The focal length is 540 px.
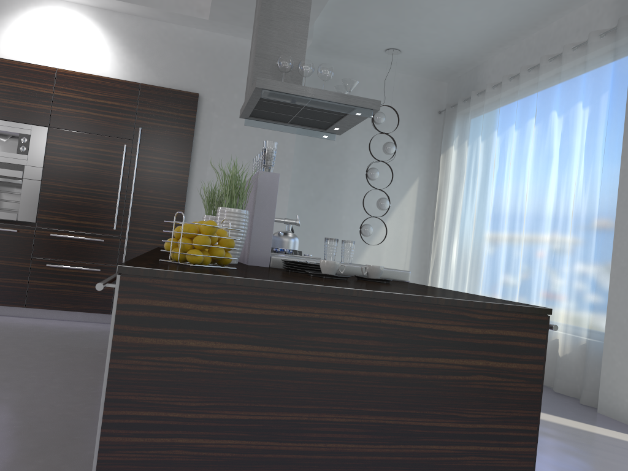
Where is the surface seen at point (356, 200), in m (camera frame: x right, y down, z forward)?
(0.55, -0.46, 7.16)

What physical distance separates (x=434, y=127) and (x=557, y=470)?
543 centimetres

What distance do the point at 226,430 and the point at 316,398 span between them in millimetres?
255

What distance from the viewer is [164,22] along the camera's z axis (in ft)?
18.8

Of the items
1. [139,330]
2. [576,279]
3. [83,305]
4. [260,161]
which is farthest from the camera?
[83,305]

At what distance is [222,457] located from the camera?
1.43 meters

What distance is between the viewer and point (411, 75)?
24.2 ft

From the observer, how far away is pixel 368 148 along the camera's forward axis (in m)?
7.21

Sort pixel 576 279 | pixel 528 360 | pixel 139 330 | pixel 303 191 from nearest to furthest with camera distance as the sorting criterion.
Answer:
pixel 139 330, pixel 528 360, pixel 576 279, pixel 303 191

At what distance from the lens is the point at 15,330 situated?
4.67 meters

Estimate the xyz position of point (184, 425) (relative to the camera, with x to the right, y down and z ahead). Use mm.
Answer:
(-334, 491, 1407)

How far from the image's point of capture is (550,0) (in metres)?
5.00

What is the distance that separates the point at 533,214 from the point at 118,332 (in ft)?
15.2

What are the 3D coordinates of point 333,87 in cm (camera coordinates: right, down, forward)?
(25, -193, 710)

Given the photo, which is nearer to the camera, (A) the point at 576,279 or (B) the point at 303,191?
(A) the point at 576,279

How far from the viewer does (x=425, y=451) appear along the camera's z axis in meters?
1.58

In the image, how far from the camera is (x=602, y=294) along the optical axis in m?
4.25

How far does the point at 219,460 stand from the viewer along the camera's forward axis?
143 cm

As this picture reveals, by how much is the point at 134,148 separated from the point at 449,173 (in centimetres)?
387

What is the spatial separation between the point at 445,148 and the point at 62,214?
466 centimetres

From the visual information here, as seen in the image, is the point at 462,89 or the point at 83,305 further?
the point at 462,89

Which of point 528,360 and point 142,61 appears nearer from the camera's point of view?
point 528,360

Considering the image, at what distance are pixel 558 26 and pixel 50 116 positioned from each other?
5.09 meters
